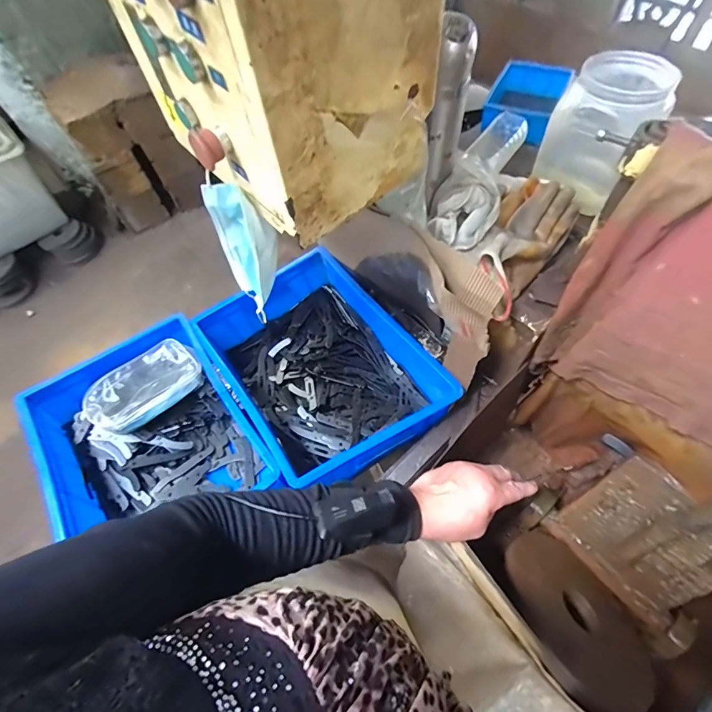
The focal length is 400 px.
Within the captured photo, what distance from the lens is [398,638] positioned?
0.255m

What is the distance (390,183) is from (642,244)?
27.5 cm

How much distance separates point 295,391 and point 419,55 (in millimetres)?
544

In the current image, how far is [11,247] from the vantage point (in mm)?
1538

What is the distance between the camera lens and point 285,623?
22.6 centimetres

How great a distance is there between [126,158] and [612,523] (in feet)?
6.593

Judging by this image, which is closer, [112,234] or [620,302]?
[620,302]

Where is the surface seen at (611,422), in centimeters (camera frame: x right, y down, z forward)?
(31.5, 8.2, 48.9)

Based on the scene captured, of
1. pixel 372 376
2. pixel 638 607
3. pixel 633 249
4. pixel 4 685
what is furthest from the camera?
pixel 372 376

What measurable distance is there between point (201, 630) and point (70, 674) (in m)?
0.072

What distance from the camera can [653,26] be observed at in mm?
1774

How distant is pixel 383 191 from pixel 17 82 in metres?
1.957

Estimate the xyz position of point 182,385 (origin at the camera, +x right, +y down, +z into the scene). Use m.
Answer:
(-0.315, 0.054, 0.721)

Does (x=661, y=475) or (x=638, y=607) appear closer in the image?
(x=661, y=475)

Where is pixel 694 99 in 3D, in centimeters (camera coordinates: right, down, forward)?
(155.1, -117.6, 181.4)

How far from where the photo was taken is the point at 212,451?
71.7 cm

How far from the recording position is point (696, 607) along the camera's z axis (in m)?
0.487

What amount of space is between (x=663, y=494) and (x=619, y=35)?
2387 mm

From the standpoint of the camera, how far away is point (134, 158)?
5.519ft

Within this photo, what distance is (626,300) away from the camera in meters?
0.408

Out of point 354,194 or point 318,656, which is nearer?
point 318,656

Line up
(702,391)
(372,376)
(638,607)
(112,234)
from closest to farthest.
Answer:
(702,391) < (638,607) < (372,376) < (112,234)

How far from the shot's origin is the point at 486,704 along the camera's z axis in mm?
473
